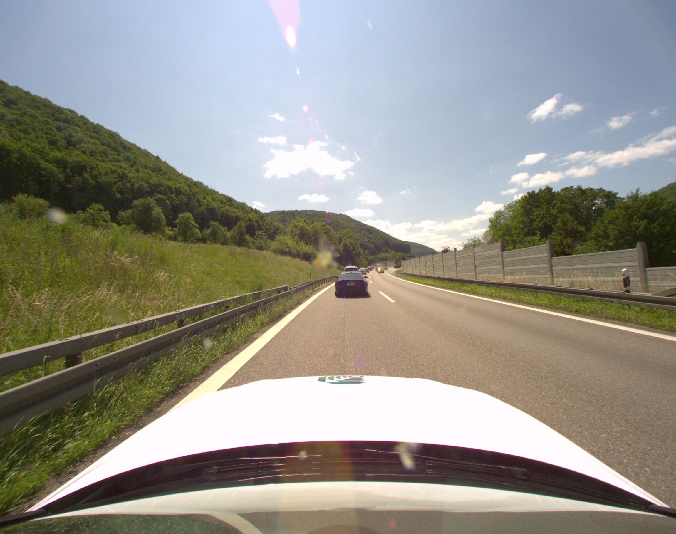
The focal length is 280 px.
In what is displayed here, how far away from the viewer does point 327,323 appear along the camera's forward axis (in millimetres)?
8131

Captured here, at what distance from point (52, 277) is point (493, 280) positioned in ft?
57.0

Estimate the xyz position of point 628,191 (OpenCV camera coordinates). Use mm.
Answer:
(34353, -8783, 33814)

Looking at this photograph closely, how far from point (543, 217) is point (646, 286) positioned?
4835cm

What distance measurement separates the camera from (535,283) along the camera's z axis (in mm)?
12395

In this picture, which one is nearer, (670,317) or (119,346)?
(119,346)

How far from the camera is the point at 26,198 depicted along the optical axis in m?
60.8

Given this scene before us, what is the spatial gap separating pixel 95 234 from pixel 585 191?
6475cm

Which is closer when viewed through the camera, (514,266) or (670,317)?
(670,317)

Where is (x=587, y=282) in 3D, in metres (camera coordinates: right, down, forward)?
(8.59, 0.54, 9.83)

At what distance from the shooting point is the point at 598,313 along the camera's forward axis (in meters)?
8.16

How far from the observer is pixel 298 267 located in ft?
135

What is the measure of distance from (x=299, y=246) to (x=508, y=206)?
53.8 m

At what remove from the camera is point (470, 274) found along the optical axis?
22442 millimetres

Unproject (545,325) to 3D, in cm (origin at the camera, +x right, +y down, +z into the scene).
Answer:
(531, 148, 730)

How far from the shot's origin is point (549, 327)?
7.12 metres

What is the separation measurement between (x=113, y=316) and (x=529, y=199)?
215 ft

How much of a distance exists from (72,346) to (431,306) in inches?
421

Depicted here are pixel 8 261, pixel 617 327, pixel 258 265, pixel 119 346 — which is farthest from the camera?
pixel 258 265

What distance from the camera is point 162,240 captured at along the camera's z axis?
17.2 m

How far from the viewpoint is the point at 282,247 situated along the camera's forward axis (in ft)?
199

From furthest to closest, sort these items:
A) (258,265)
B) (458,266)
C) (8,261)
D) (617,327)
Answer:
(258,265) > (458,266) > (617,327) > (8,261)
